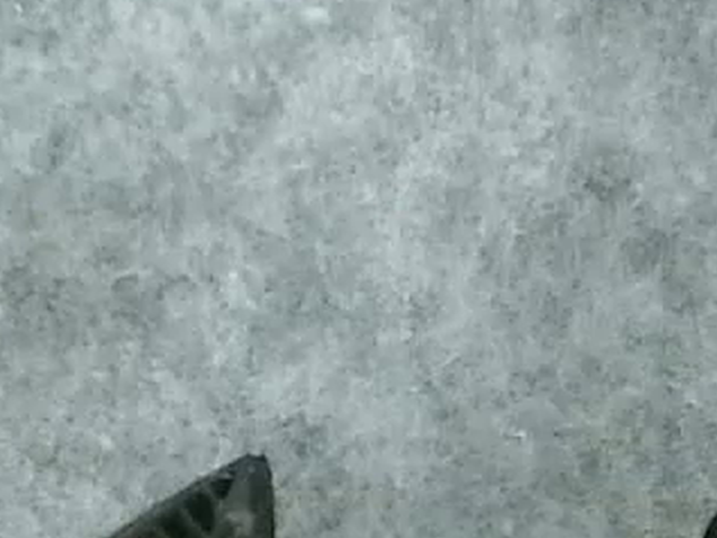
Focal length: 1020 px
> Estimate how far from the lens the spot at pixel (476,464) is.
The z-distance from the camera to the spot at pixel (476,464) is 0.137 m.
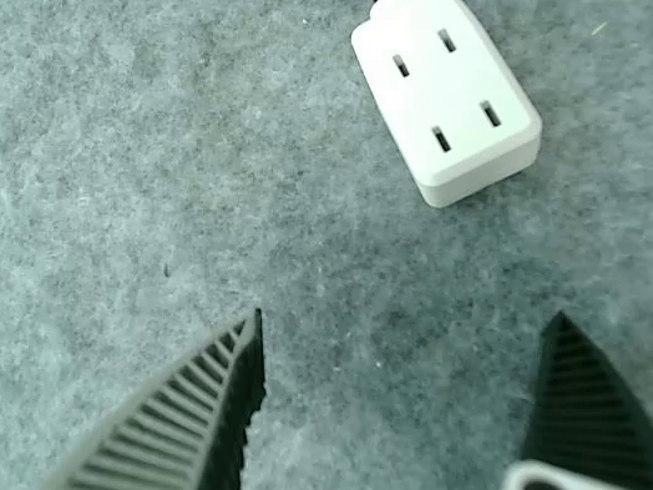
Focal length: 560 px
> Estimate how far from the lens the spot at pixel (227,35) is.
The z-distance from the camera to the spot at pixel (227,35) is 0.173 m.
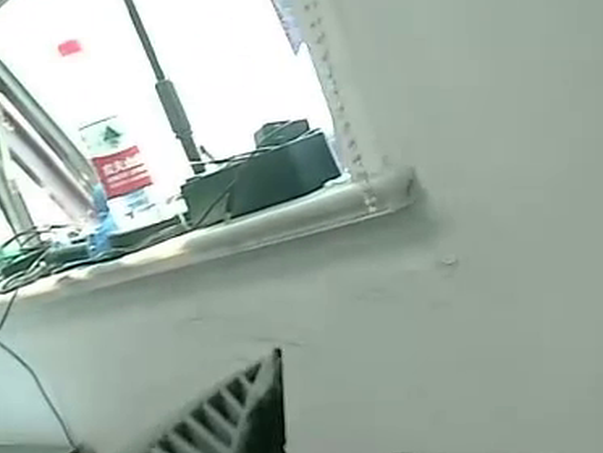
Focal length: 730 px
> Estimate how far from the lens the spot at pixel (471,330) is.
The z-distance from the camera to the spot at pixel (471,330) is 0.610 m.
